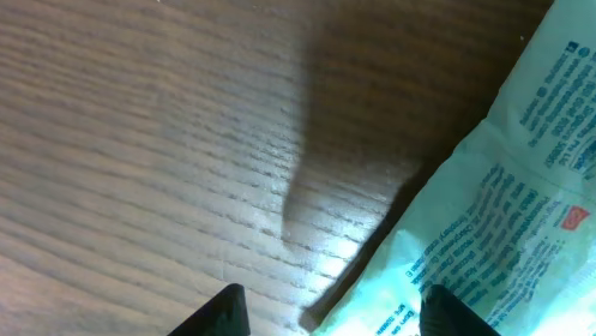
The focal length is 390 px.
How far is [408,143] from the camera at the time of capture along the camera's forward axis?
101mm

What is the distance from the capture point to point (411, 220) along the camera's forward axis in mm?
103

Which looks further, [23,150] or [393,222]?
[23,150]

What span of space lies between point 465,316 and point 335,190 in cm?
4.9

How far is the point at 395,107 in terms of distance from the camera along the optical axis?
9.9 centimetres

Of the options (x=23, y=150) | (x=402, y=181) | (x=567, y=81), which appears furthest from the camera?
(x=23, y=150)

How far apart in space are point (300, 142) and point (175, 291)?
0.068 m

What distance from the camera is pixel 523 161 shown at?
87mm

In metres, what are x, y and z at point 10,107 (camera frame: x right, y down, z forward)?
(-0.088, -0.019, 0.126)

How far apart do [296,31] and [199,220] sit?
0.063 m

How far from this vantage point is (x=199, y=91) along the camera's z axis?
11.0 cm

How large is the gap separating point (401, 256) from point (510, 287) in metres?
0.029

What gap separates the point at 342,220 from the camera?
0.367ft

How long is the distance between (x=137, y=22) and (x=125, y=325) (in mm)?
103

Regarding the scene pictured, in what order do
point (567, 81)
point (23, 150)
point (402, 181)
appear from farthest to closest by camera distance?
point (23, 150), point (402, 181), point (567, 81)

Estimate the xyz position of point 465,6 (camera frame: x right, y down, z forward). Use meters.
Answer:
(0.040, -0.038, 0.089)

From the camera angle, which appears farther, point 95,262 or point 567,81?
point 95,262

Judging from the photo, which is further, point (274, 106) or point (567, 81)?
point (274, 106)

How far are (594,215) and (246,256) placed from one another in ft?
0.310

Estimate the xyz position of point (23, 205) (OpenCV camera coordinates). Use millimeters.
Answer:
(-91, 13, 137)

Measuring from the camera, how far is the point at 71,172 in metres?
0.128

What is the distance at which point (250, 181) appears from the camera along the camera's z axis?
11.5cm

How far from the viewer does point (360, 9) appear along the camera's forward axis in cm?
9.4
